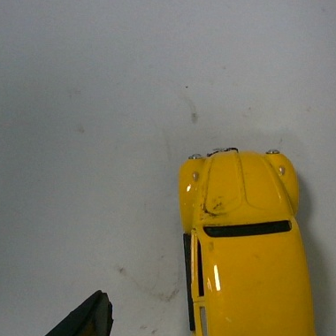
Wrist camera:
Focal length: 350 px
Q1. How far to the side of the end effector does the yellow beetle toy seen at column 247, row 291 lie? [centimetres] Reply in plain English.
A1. About 0.5 centimeters to the right, I think.

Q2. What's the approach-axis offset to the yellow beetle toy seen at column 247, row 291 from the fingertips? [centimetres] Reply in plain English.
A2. 0.8 centimeters or so.

